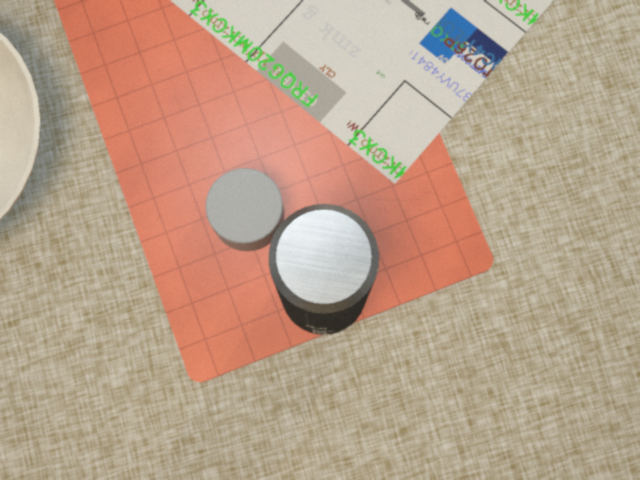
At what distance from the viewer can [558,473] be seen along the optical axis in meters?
0.531

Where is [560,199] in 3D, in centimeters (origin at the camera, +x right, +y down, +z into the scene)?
(15.3, -2.6, 56.2)

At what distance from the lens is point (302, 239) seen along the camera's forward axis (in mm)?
419

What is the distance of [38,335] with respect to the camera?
54.8 cm

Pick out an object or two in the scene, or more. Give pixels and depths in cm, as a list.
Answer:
- can (323,267): 41.6 cm

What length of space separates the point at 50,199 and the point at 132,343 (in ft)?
0.352

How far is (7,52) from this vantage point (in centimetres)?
53.8

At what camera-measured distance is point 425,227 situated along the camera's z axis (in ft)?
1.826

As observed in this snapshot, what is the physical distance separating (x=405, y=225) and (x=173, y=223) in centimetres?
14.7

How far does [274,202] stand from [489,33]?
186 mm

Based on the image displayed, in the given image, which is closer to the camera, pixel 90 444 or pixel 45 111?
pixel 90 444

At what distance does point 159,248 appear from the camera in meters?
0.555

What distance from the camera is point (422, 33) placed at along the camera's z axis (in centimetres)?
58.1

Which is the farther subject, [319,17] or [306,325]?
[319,17]

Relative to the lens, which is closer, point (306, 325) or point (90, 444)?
point (306, 325)

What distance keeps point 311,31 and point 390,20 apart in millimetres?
53

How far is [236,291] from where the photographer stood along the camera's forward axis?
549 mm

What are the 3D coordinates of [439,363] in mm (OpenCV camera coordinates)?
(74, 76, 543)
